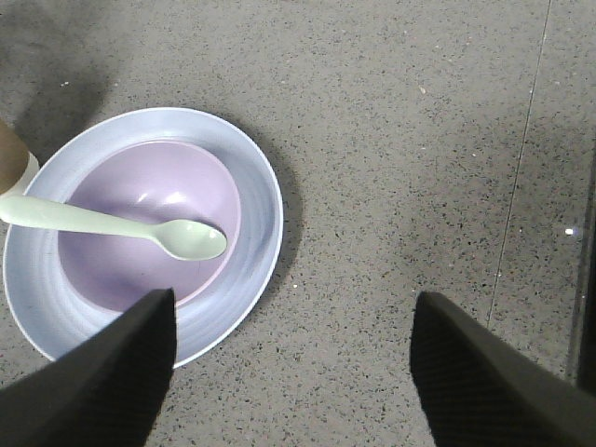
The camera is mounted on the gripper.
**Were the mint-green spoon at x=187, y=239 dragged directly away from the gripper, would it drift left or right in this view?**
Left

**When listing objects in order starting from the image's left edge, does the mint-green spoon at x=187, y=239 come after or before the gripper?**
Before

